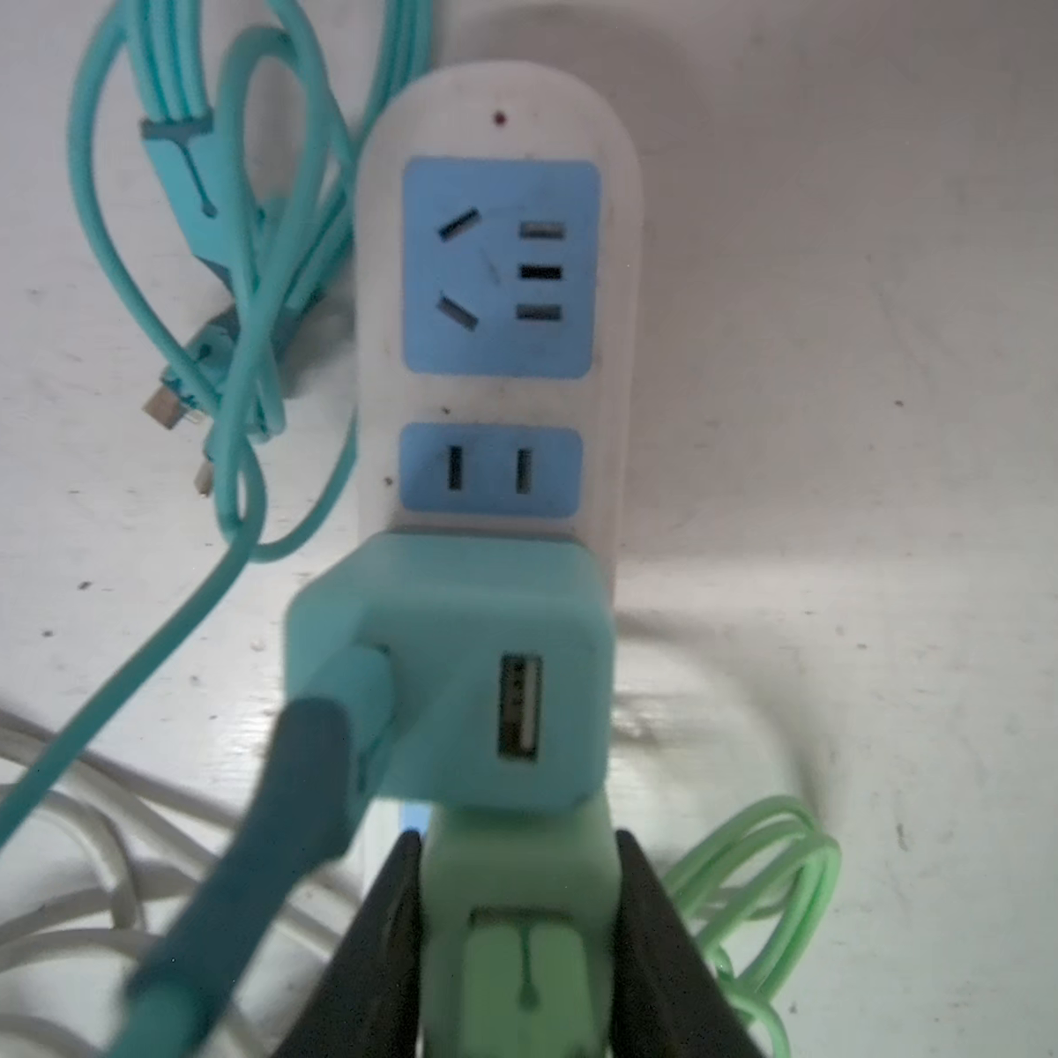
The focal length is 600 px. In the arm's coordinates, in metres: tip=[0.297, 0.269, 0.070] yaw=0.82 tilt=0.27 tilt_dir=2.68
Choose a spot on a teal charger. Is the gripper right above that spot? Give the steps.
Teal charger: at (496, 655)
Spot straight below the gripper: (508, 859)
Gap right in the picture ≈ -0.002 m
Gap up in the picture ≈ 0.034 m
Picture right, in the arm's axes = (cos(yaw), sin(yaw)) = (cos(0.82), sin(0.82)) = (0.682, 0.731)
Picture up, in the arm's axes = (-sin(yaw), cos(yaw)) = (-0.731, 0.682)
Move = gap right × picture right + gap up × picture up = -0.002 × (0.682, 0.731) + 0.034 × (-0.731, 0.682) = (-0.026, 0.022) m
New position = tip + move = (0.297, 0.269) + (-0.026, 0.022) = (0.271, 0.291) m
Distance to move = √((-0.026)² + 0.022²) = 0.034 m
Lined up (within 0.02 m)? 0.034 ≥ 0.02, so no
